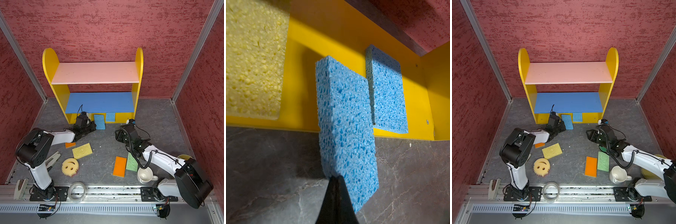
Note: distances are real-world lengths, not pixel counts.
Calculate the distance from pixel 262,75 to pixel 227,163.
7 cm
i need the depth for pixel 412,174
22 cm
Please tell me the depth of pixel 249,182 as seen from the camera.
10 cm
From where this photo was taken, how far away is pixel 275,48?
11 cm
depth of pixel 227,163
10 cm
How far from the camera would you say pixel 290,160 is?
12 cm
Would you say pixel 262,75 is behind pixel 449,155, depth-wise, from the camera's view? Reply YES or NO.
NO
